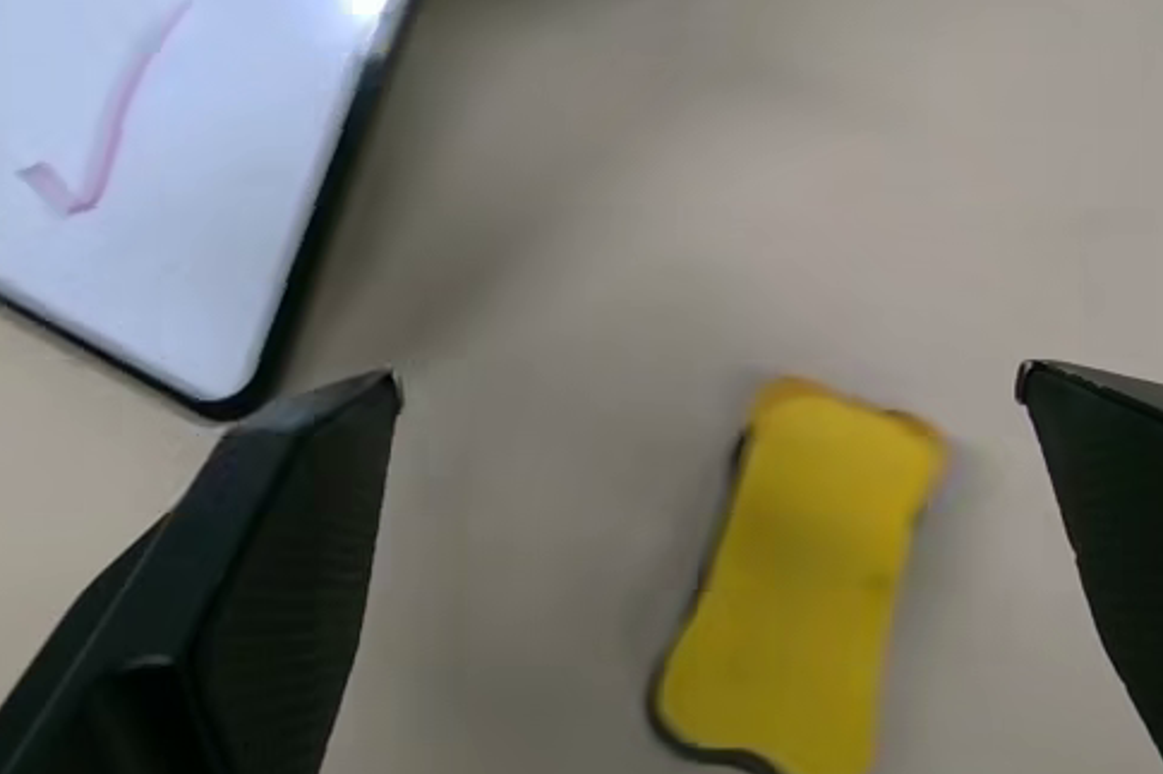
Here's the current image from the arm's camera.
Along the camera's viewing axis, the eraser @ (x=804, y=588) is 15.8 centimeters out.
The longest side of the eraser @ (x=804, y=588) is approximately 6.5 centimeters.
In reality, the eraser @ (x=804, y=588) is 3.2 centimeters wide.
